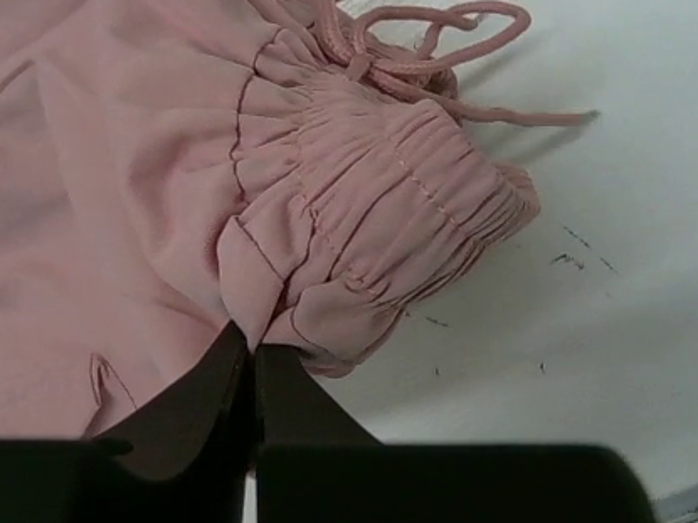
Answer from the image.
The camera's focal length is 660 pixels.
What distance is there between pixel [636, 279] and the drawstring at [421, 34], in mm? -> 154
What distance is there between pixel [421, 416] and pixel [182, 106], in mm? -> 228
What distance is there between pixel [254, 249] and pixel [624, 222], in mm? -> 231
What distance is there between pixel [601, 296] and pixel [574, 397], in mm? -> 52
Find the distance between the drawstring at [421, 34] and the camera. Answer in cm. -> 31.4
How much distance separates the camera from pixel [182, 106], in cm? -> 17.6
